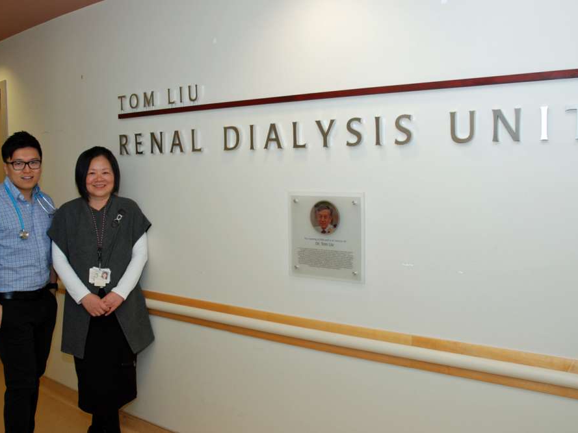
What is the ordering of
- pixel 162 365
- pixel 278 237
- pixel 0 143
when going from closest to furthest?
pixel 278 237 < pixel 162 365 < pixel 0 143

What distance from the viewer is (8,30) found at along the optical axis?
3.71 meters

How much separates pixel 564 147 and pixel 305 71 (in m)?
1.13

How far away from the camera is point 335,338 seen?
7.42ft

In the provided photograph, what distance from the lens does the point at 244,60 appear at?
2.50 meters

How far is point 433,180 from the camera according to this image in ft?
6.59

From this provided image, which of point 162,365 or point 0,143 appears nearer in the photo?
point 162,365

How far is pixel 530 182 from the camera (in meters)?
1.83

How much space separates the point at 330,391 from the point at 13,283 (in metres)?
1.71

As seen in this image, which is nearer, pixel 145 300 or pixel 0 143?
pixel 145 300

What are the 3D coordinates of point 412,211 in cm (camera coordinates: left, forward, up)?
(-51, 206, 2)

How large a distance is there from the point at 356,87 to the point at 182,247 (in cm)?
135

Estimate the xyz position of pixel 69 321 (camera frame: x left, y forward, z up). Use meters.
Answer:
(1.27, 2.82, -0.61)

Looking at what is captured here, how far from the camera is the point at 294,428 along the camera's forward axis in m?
2.43

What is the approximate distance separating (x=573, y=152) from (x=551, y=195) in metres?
0.16

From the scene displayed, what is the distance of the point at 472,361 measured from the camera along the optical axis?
1.93 metres

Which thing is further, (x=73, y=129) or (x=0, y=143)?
(x=0, y=143)

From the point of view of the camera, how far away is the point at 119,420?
3.19m

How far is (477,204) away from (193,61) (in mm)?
1685

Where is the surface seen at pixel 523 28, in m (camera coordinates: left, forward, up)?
(-0.85, 1.81, 0.68)

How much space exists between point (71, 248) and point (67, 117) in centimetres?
119

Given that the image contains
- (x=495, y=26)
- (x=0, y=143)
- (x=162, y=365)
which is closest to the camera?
(x=495, y=26)

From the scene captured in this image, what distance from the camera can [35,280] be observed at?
261 centimetres
